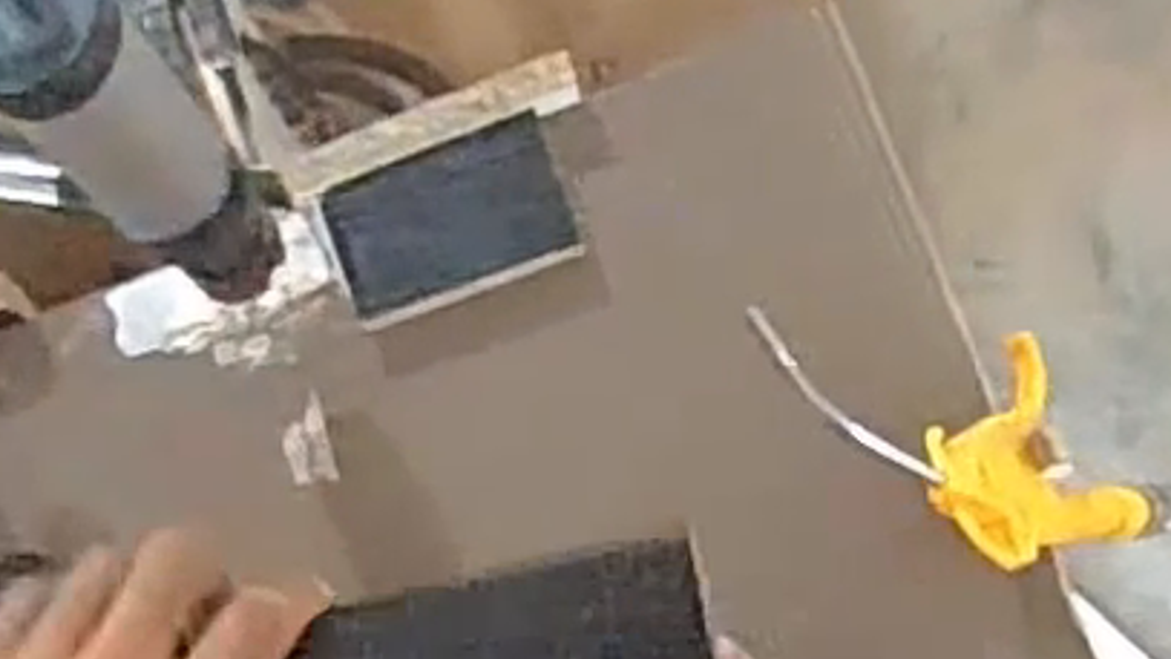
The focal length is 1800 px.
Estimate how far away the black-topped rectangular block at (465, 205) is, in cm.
72.8
